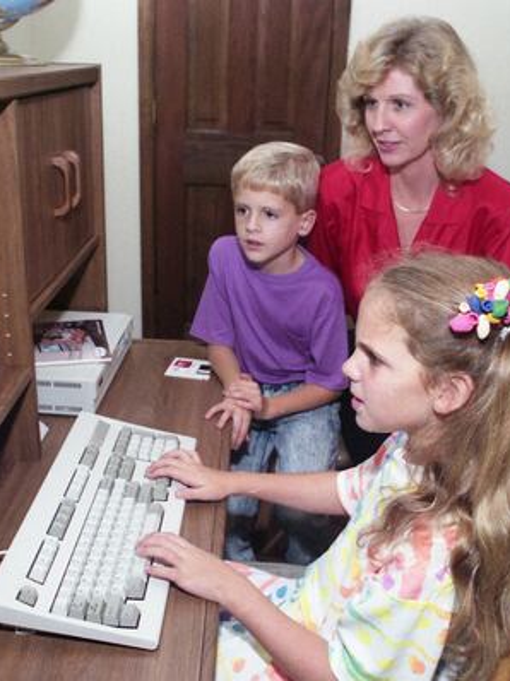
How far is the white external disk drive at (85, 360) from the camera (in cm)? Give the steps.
Endpoints: (77, 310), (77, 415)
Real size ~ 20.2 cm
Size in the image = 415 - 310 = 105 px
Focal length ~ 740 px
Depth = focal length * real size / size in the image = 740 * 20.2 / 105 = 142.4 cm
